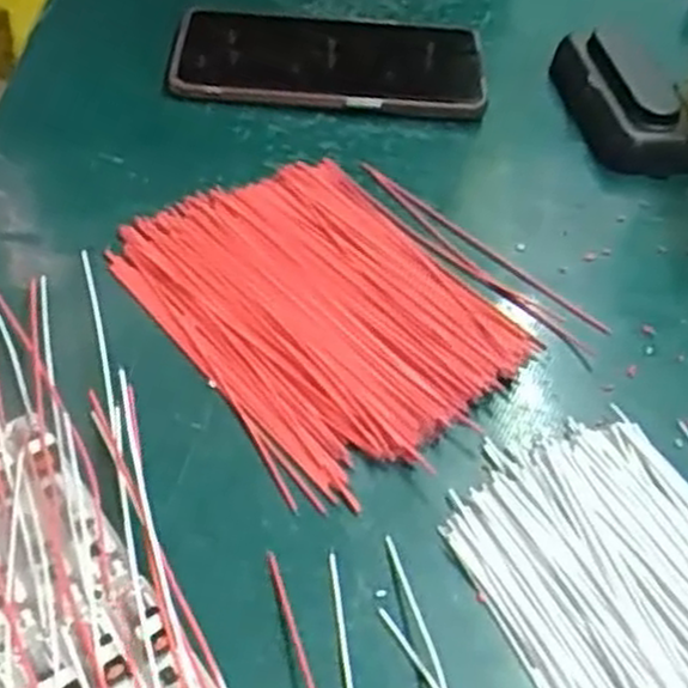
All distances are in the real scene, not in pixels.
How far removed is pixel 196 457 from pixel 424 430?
8.2 centimetres

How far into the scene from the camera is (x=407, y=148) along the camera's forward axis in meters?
0.458

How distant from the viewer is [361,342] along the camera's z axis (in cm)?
36.1

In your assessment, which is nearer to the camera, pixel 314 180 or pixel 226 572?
pixel 226 572

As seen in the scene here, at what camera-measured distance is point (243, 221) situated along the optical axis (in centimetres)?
39.5

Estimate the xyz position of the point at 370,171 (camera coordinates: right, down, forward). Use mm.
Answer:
(13, -82, 439)

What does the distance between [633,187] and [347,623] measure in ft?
0.870

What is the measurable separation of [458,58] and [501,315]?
0.343 metres

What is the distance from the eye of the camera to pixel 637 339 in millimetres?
382

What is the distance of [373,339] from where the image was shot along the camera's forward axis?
1.188 feet

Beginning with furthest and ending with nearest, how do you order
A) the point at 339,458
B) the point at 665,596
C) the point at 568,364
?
the point at 568,364, the point at 339,458, the point at 665,596

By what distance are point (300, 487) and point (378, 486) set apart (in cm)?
2.8

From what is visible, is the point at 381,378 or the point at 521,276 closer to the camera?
the point at 381,378

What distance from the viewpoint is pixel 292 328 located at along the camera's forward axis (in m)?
0.364

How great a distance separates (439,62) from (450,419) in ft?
1.318

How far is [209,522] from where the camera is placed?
31.0cm

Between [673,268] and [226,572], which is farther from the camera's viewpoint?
[673,268]

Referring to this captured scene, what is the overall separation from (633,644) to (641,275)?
17.4cm

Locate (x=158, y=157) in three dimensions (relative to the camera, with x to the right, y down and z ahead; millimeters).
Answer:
(-88, -88, 433)

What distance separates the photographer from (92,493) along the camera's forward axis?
0.308 metres

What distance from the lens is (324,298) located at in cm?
37.3

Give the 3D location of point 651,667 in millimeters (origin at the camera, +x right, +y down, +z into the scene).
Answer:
(93, 98, 281)

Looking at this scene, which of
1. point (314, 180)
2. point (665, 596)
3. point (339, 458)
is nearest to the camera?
point (665, 596)
